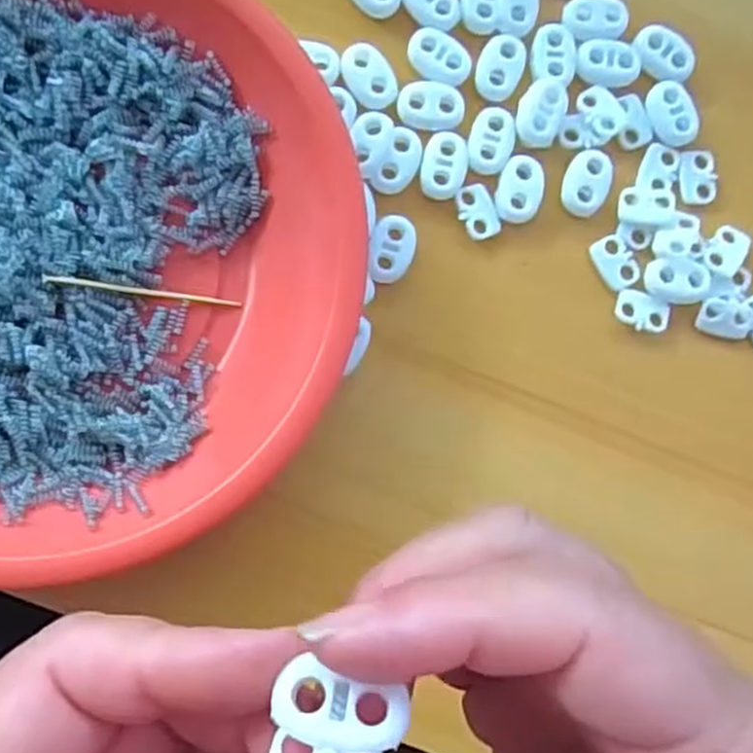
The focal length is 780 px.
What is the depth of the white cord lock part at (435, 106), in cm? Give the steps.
Edge pixels: (396, 106), (465, 106)
Physical size ≈ 2.3 cm
Size in the image = 465 − 396 = 69 px
Distance from the camera = focal length × physical size ÷ size in the image = 780 × 2.3 ÷ 69 = 26.0 cm
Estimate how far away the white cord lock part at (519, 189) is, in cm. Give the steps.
Edge pixels: (518, 154), (518, 224)
Physical size ≈ 2.4 cm
Size in the image = 224 − 154 = 70 px
Distance from the camera = focal length × physical size ÷ size in the image = 780 × 2.4 ÷ 70 = 26.7 cm
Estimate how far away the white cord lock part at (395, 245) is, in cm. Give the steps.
Edge pixels: (392, 214), (392, 283)
Physical size ≈ 2.3 cm
Size in the image = 283 − 214 = 69 px
Distance from the camera = focal length × physical size ÷ size in the image = 780 × 2.3 ÷ 69 = 26.0 cm
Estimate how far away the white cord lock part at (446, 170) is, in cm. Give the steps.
Edge pixels: (443, 131), (443, 201)
Physical size ≈ 2.3 cm
Size in the image = 201 − 131 = 70 px
Distance from the camera = focal length × physical size ÷ size in the image = 780 × 2.3 ÷ 70 = 25.6 cm
